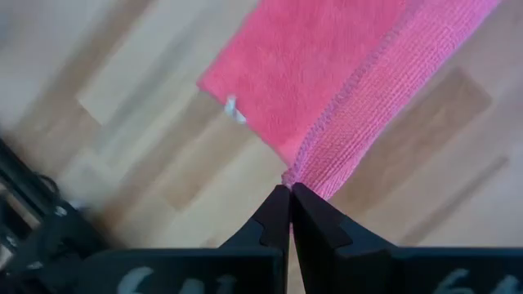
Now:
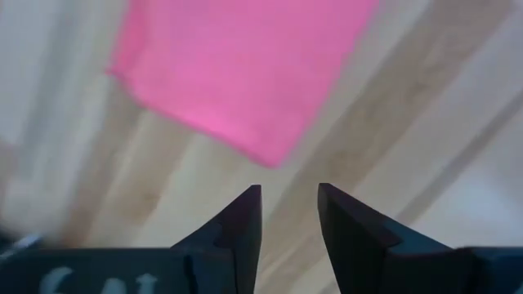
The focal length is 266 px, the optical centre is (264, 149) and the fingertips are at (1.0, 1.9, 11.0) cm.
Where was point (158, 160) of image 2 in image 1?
[213, 158]
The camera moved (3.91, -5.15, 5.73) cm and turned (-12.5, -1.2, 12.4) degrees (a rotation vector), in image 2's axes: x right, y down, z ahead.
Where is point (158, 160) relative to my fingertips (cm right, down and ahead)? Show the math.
Same point in image 1: (213, 158)
Lens distortion: small
Corrected for the turn = (213, 158) rotated by (12.5, 1.2, -12.4) degrees = (215, 110)
Disparity in x = 215 - 158 = 57 px
Pixels from centre = 215 - 264 = -49 px
Depth = (focal length * move right - pixels from centre * move ahead) / disparity = (266 * 3.91 - (-49) * 5.73) / 57 = (1040.06 - (-280.77)) / 57 = 1320.83 / 57 = 23.2 cm
Right of the camera = (x - centre x) * depth / focal length = (158 - 264) * 23.2 / 266 = -9.2 cm
Down from the camera = (y - centre y) * depth / focal length = (160 - 149) * 23.2 / 266 = 1.0 cm
Offset = (right, down, depth) - fingertips = (-9.2, 1.0, 23.2) - (1.0, 1.9, 11.0) = (-10.2, -0.9, 12.2) cm
Between the fingers? no
